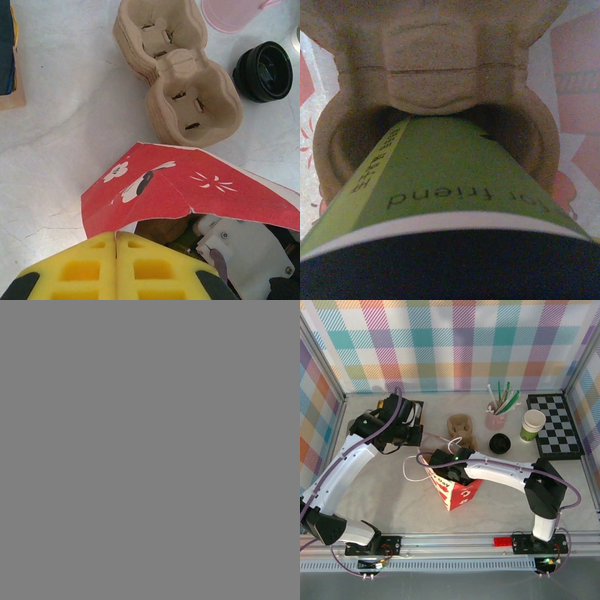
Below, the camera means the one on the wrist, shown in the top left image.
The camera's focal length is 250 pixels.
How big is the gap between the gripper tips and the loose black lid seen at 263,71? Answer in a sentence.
The gap is 42.0 cm.
